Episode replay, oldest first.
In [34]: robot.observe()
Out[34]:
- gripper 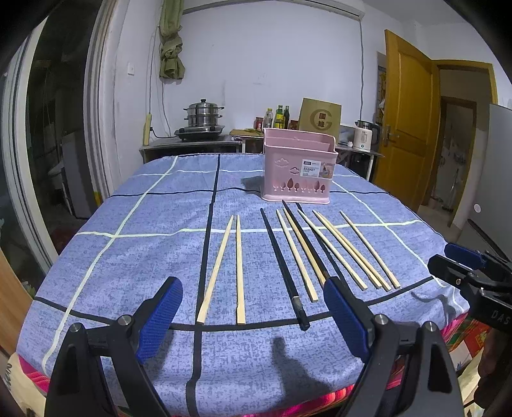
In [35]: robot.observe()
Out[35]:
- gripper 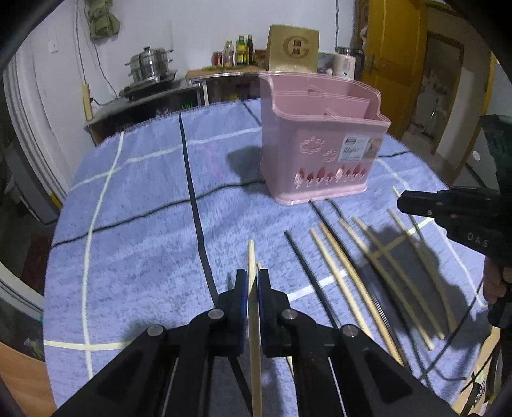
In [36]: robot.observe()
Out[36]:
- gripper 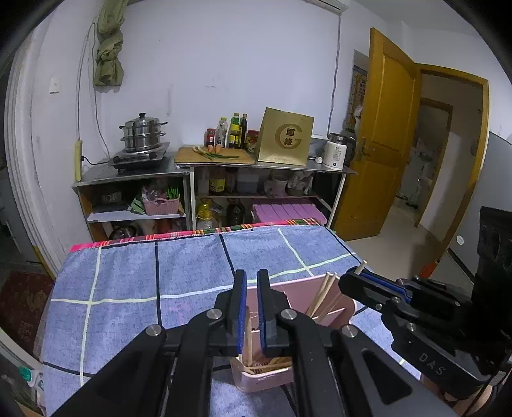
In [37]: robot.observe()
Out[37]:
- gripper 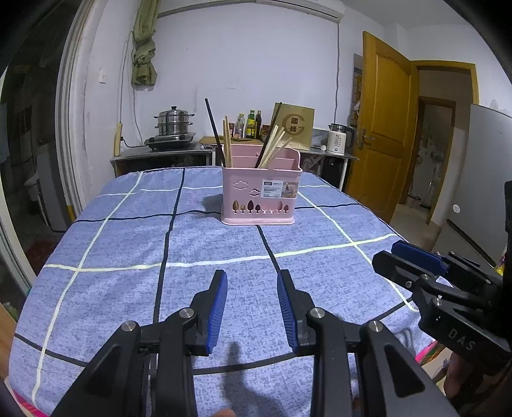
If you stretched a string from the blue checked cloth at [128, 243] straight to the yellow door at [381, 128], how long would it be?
I'd say 1910 mm.
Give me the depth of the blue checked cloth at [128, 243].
Looks like 285 mm.
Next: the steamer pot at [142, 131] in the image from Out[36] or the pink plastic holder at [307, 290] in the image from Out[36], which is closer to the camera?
The pink plastic holder is nearer the lens.
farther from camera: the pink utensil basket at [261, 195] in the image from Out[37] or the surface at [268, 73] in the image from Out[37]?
That's the surface at [268, 73] in the image from Out[37].
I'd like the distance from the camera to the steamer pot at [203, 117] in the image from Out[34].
About 1253 mm.
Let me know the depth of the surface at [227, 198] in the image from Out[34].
Close to 379 mm.
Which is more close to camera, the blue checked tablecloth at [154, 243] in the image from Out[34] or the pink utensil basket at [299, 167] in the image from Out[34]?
the blue checked tablecloth
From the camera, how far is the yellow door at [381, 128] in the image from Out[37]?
1319 mm.
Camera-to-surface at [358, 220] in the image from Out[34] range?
It's about 337 mm away.
